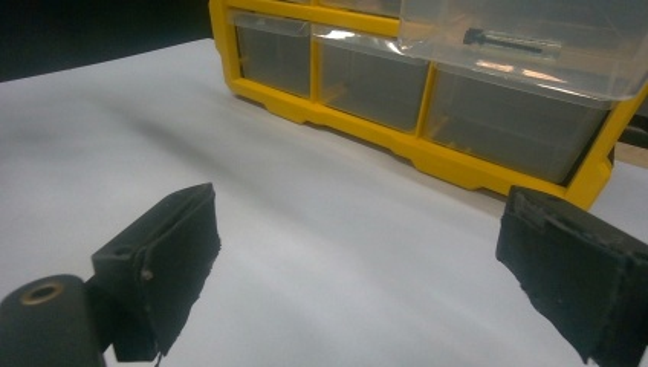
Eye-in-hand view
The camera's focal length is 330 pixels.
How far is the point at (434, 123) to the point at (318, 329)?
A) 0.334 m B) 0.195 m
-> B
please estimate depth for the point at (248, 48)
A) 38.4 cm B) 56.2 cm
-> A
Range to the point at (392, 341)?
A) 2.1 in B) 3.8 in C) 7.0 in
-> C
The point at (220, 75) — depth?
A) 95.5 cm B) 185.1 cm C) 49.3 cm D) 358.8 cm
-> C
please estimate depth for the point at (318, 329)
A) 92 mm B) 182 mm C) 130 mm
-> B
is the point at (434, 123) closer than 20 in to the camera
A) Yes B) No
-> A
